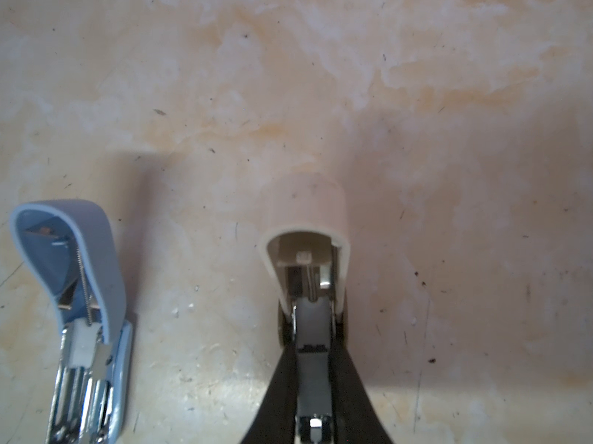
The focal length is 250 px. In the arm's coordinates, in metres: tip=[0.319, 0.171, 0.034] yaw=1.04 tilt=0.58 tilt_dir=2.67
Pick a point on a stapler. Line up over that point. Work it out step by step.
Stapler: at (60, 232)
Where the gripper would land: (308, 359)
Error right in the picture ≈ -0.096 m
Error up in the picture ≈ 0.046 m
Picture right, in the arm's axes = (cos(yaw), sin(yaw)) = (cos(1.04), sin(1.04)) = (0.506, 0.862)
Picture up, in the arm's axes = (-sin(yaw), cos(yaw)) = (-0.862, 0.506)
Move = error right · picture right + error up · picture up = -0.096 · (0.506, 0.862) + 0.046 · (-0.862, 0.506) = (-0.088, -0.059) m
Target = tip + move = (0.319, 0.171) + (-0.088, -0.059) = (0.231, 0.112) m
Length of the move = √((-0.088)² + (-0.059)²) = 0.106 m
Lined up before the move (within 0.02 m)? 0.106 ≥ 0.02, so no
